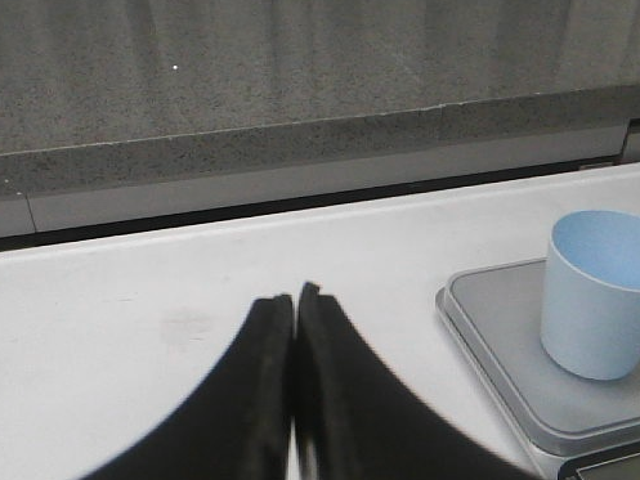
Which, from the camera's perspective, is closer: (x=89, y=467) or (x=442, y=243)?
(x=89, y=467)

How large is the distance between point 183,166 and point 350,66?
218 mm

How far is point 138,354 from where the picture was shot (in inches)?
18.07

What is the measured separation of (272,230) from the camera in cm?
57.9

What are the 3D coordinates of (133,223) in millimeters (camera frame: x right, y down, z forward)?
(-172, -15, 575)

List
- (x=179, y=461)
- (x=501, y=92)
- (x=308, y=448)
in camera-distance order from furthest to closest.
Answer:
1. (x=501, y=92)
2. (x=308, y=448)
3. (x=179, y=461)

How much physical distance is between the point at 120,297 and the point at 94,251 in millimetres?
71

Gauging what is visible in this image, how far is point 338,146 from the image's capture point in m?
0.57

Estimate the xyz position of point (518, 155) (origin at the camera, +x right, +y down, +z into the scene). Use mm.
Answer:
(201, -87, 647)

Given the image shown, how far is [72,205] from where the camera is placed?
54.7 centimetres

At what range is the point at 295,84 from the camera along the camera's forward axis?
0.61 m

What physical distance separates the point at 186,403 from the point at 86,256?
0.50 meters

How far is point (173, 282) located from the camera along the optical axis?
20.51 inches

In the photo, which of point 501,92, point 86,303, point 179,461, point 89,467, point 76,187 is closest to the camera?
point 179,461

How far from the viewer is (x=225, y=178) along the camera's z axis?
569mm

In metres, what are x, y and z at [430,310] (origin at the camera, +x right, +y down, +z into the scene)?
(0.085, 0.054, 0.499)

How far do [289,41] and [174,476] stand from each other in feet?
2.27

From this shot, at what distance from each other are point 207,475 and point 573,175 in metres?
0.66

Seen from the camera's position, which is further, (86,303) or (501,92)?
(501,92)

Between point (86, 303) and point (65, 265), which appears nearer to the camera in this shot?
point (86, 303)

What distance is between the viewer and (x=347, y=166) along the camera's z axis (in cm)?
59.7

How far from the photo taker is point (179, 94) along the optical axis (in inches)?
23.23

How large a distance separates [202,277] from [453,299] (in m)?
0.20
